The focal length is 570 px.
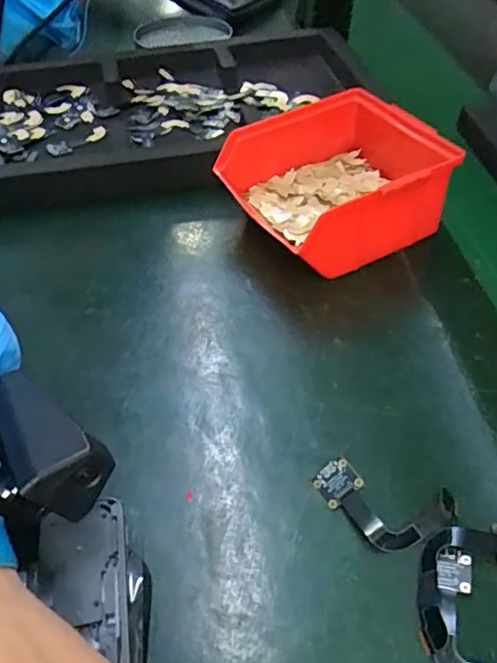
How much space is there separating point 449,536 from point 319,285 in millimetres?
184

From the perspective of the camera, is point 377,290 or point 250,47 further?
point 250,47

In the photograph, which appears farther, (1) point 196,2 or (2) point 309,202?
(1) point 196,2

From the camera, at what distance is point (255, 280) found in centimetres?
39.7

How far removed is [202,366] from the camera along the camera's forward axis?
0.342m

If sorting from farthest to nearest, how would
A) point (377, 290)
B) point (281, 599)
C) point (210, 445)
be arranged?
point (377, 290)
point (210, 445)
point (281, 599)

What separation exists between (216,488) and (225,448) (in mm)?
24

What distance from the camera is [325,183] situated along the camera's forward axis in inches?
16.80

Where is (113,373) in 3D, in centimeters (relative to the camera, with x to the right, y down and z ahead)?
(-8.1, 2.5, 34.0)

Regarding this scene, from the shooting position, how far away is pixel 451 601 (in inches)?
9.74

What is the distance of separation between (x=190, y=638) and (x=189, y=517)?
0.054m

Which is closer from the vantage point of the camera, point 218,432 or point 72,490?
point 72,490

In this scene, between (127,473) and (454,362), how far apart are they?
198mm

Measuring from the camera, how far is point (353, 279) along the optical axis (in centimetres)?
39.3

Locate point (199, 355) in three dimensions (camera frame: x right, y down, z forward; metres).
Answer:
(-0.030, 0.015, 0.349)

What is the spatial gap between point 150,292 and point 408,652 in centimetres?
26.0

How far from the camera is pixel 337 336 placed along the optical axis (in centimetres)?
35.8

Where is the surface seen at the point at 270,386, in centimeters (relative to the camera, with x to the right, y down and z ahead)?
(1.3, 3.2, 32.9)

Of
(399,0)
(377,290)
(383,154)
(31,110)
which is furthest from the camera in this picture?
(399,0)

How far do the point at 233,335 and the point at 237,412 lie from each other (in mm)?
61

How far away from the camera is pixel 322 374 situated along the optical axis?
1.101ft

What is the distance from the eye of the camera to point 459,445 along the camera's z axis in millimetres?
301

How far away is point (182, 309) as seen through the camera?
14.93 inches
